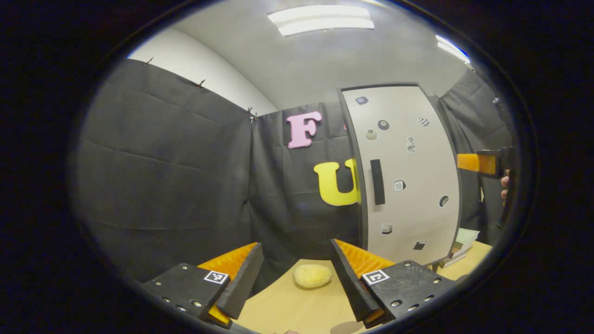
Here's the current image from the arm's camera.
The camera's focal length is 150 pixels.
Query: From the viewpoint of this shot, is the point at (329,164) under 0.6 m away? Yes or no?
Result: no
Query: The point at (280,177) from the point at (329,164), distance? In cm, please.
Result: approx 36.8 cm
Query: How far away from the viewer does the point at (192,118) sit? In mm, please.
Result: It's roughly 769 mm from the lens.
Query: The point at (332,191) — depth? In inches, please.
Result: Approximately 36.2 in.
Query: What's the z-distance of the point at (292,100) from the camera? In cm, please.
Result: 278.0 cm.
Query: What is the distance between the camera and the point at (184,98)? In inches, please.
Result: Close to 27.4 in.
